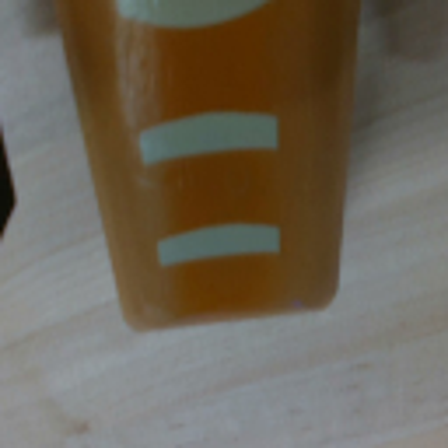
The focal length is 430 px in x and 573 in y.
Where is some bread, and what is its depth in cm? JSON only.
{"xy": [229, 159], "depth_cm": 6.8}
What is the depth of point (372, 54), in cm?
8.7
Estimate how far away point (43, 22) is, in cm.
8.3
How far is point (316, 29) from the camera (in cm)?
6.3
